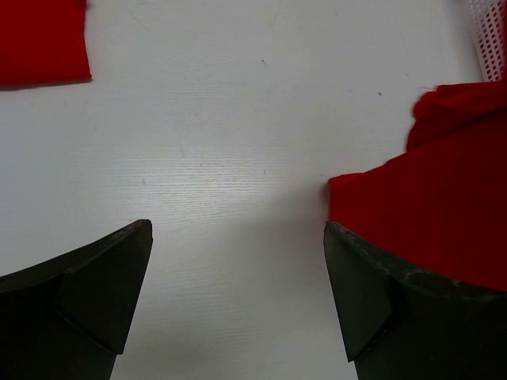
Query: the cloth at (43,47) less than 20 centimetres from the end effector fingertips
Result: nope
